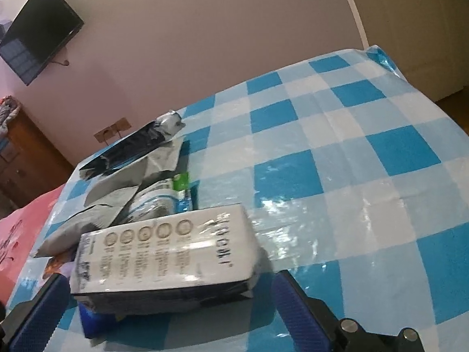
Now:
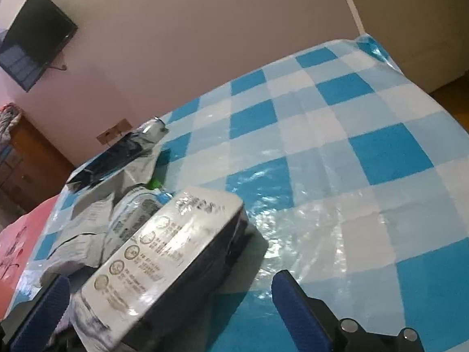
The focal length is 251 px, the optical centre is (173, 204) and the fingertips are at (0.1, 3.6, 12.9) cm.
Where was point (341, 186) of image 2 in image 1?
[363, 176]
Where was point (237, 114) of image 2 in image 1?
[256, 111]
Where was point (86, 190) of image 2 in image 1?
[100, 177]
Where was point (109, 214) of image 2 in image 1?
[132, 200]
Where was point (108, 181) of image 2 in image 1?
[128, 168]
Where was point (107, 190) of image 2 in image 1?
[127, 176]
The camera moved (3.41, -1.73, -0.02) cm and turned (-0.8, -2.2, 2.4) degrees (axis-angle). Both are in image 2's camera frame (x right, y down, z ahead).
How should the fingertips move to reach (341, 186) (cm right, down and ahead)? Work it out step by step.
Match in image 1: (363, 176)
Lens distortion: too large to triangulate
Estimated depth ~ 14.3 cm
Right of the camera ~ 11.4 cm
Down from the camera ~ -1.2 cm
Offset = (right, down, depth) - fingertips = (11.4, -1.2, 14.3) - (0.1, 3.6, 12.9) = (11.3, -4.8, 1.4) cm
Between the fingers? no
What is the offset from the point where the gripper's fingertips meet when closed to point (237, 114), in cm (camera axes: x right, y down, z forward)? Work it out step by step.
Match in image 1: (256, 111)
Lens distortion: too large to triangulate
Estimated depth ~ 28.4 cm
Right of the camera ~ 7.7 cm
Down from the camera ~ -11.0 cm
Offset = (right, down, depth) - fingertips = (7.7, -11.0, 28.4) - (0.1, 3.6, 12.9) = (7.6, -14.6, 15.5) cm
Between the fingers? no
